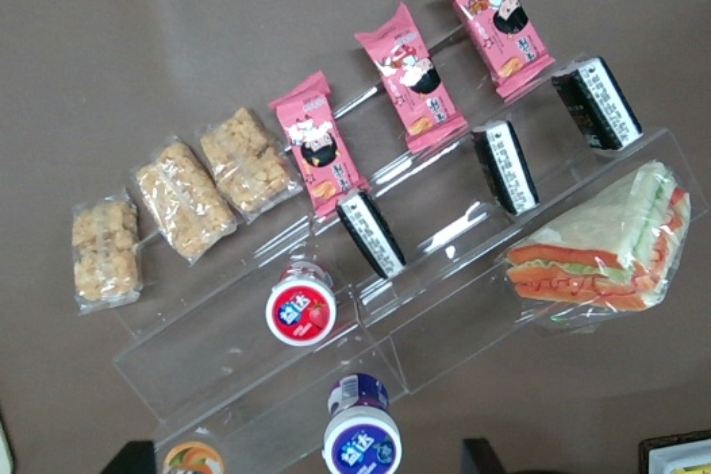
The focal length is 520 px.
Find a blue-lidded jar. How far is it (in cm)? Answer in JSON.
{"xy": [362, 436], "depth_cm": 36.2}
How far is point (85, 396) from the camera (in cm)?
59.9
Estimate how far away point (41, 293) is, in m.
0.575
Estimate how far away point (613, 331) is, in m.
0.592
